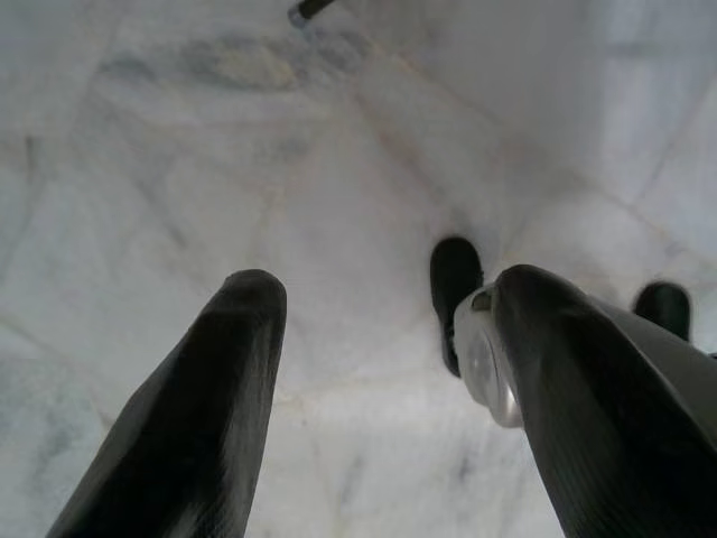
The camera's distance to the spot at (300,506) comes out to 67.7 cm.
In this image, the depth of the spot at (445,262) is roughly 61.5 cm.
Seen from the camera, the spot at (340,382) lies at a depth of 65.4 cm.
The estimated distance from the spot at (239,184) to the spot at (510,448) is 53.7 cm.
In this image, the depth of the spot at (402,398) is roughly 64.9 cm.
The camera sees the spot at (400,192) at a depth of 62.1 cm.
